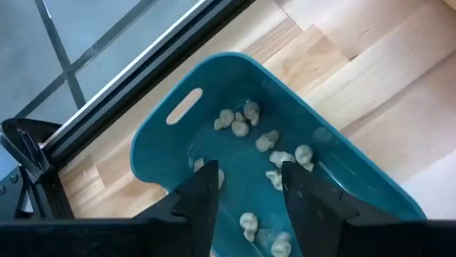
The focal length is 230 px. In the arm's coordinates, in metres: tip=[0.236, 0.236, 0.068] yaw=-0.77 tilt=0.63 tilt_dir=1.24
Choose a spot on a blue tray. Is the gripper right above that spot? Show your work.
Blue tray: pixel (246, 175)
Spot straight below the gripper: (271, 174)
Error right in the image ≈ -0.020 m
Error up in the image ≈ 0.000 m
Image right, in the arm's axes = (cos(yaw), sin(yaw)) = (cos(-0.77), sin(-0.77)) = (0.718, -0.696)
Image up, in the arm's axes = (-sin(yaw), cos(yaw)) = (0.696, 0.718)
Move = error right × image right + error up × image up = -0.020 × (0.718, -0.696) + 0.000 × (0.696, 0.718) = (-0.014, 0.014) m
New position = tip + move = (0.236, 0.236) + (-0.014, 0.014) = (0.222, 0.250) m
Distance to move = √((-0.014)² + 0.014²) = 0.01980 m
Lined up (within 0.02 m)? 0.01980 < 0.02, so yes
